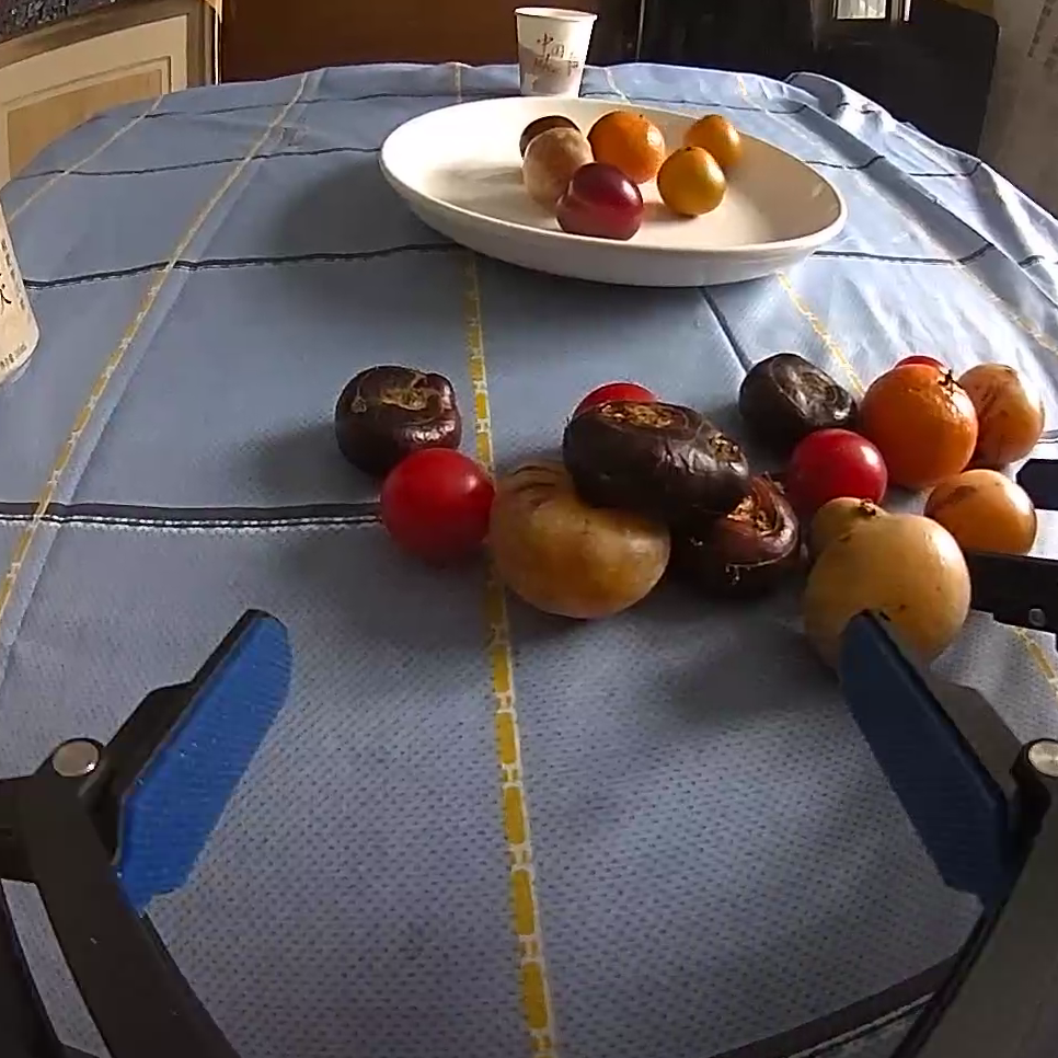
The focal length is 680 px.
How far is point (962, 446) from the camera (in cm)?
20.6
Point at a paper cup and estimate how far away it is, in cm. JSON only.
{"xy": [551, 37], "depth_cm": 51.6}
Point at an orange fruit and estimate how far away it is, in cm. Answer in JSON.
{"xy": [624, 140], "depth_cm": 36.0}
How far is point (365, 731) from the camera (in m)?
0.14
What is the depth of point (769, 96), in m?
0.67
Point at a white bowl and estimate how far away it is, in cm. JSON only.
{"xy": [453, 165], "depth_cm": 38.4}
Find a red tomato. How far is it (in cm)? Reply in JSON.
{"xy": [436, 496], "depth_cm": 17.5}
